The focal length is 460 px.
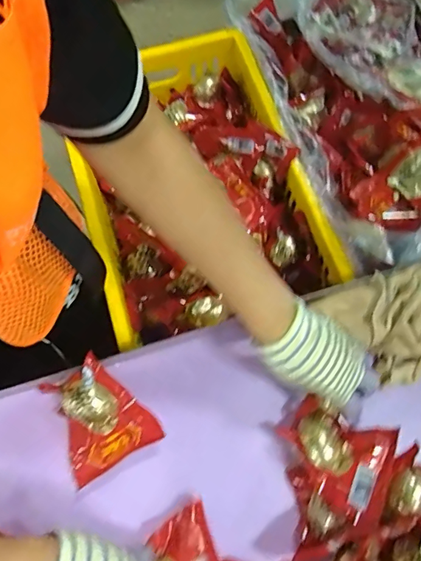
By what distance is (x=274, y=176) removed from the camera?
658mm

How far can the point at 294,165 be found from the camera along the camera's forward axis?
61.6 centimetres

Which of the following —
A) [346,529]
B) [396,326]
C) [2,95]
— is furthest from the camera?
[396,326]

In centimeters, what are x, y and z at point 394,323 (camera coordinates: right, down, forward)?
(20.6, 4.7, 50.6)

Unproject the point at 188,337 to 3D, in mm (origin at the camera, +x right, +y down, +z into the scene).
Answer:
(-25, 64, 525)

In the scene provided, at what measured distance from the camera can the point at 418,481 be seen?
1.470 feet

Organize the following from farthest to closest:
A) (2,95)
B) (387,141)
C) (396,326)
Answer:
1. (387,141)
2. (396,326)
3. (2,95)

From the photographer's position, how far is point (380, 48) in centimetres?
66.2

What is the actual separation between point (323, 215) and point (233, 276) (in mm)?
245

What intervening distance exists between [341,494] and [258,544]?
0.102 meters

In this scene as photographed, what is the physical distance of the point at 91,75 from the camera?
26.9 centimetres

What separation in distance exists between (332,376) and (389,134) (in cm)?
37.0

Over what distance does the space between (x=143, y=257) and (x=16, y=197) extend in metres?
0.406

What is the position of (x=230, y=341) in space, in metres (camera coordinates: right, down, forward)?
(0.023, 0.068, 0.519)

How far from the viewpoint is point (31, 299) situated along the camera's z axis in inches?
17.60

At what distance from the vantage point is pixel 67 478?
0.483 metres

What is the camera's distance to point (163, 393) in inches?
20.15

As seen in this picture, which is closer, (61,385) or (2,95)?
(2,95)

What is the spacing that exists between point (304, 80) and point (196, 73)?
18.1 cm

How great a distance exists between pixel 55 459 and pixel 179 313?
0.752 feet

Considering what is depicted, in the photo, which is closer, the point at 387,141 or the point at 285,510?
the point at 285,510

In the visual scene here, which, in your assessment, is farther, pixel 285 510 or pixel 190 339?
pixel 190 339

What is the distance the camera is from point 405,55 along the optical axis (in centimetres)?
66.5
